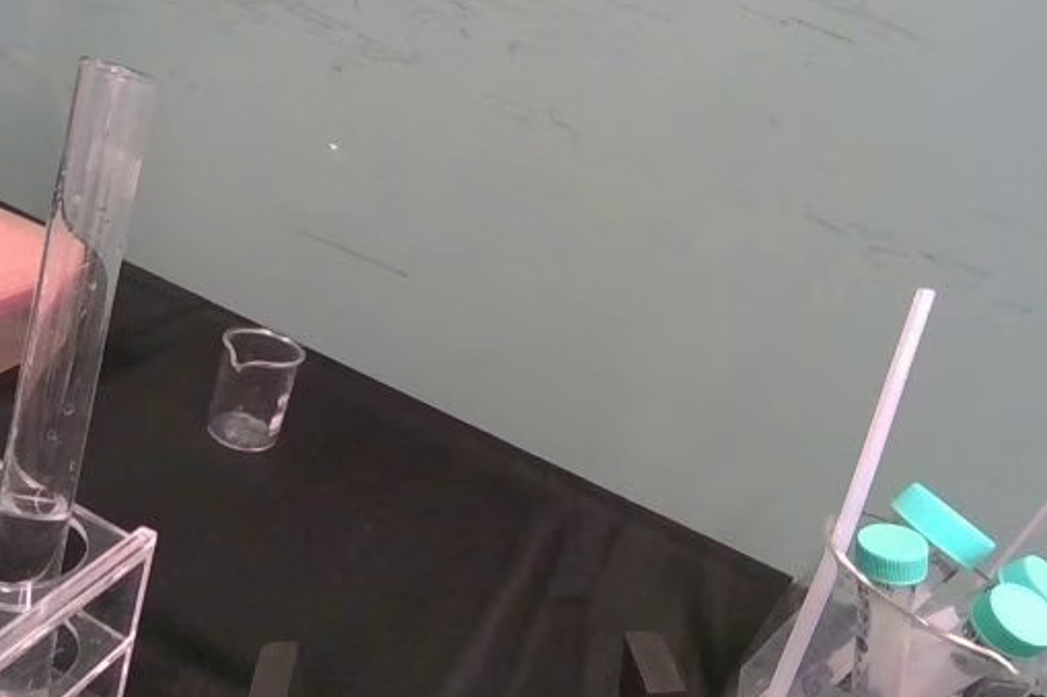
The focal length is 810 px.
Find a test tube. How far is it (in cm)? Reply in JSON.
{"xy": [112, 97], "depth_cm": 18.7}
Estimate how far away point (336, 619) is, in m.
0.320
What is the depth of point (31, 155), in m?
0.874
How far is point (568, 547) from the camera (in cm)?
41.2
